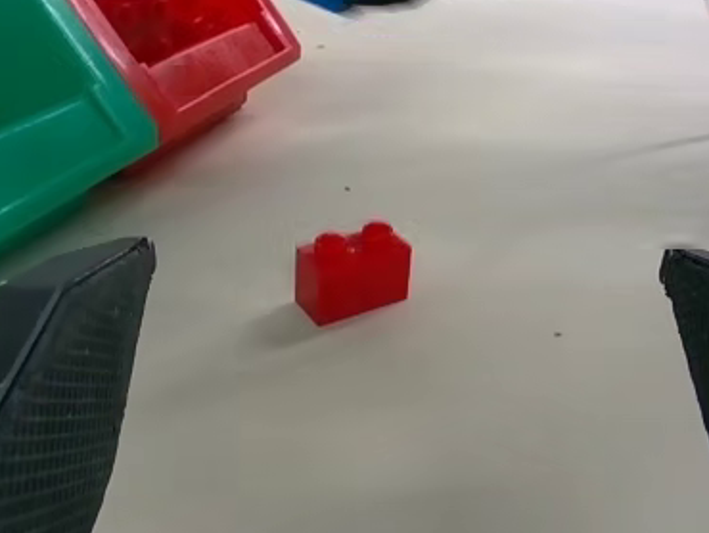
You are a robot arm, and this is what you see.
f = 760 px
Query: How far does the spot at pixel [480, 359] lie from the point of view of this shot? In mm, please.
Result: Around 216 mm.
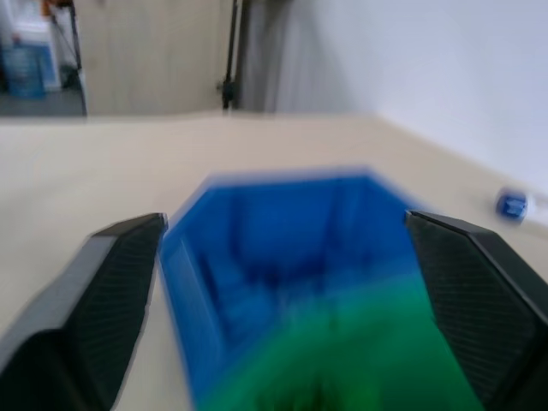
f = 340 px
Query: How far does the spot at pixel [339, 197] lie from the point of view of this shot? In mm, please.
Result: Around 276 mm.
